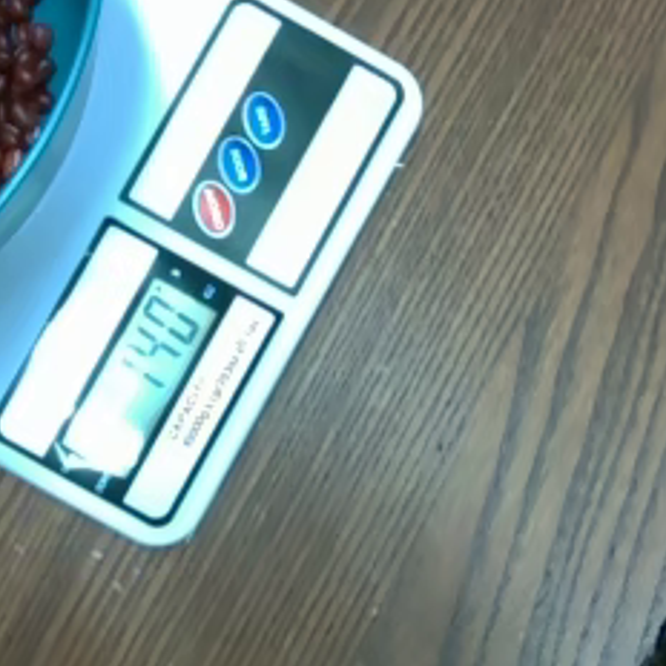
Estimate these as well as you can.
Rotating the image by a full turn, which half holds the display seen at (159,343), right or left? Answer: left
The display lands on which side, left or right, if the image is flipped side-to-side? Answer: right
